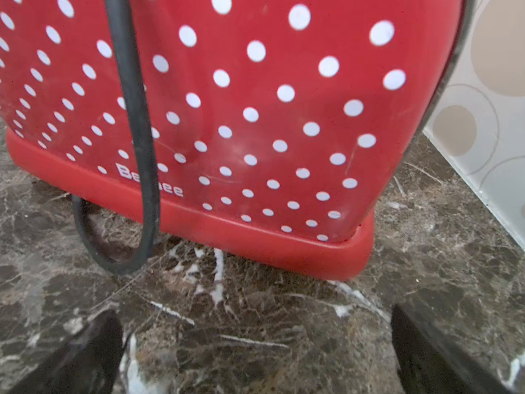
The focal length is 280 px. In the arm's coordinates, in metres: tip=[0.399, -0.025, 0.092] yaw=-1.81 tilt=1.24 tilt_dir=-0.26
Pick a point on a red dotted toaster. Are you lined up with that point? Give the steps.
Red dotted toaster: pixel (225, 68)
Where the gripper would land if lowered straight down: (246, 373)
Offset right in the image ~ -0.016 m
Offset up in the image ~ 0.060 m
Image right, in the arm's axes = (cos(yaw), sin(yaw)) = (cos(-1.81), sin(-1.81)) = (-0.237, -0.972)
Image up, in the arm's axes = (-sin(yaw), cos(yaw)) = (0.972, -0.237)
Move = offset right * image right + offset up * image up = -0.016 * (-0.237, -0.972) + 0.060 * (0.972, -0.237) = (0.062, 0.001) m
New position = tip + move = (0.399, -0.025) + (0.062, 0.001) = (0.461, -0.024) m
Length of the move = sqrt(0.062**2 + 0.001**2) = 0.062 m
Lined up (within 0.02 m)? 0.062 >= 0.02, so no
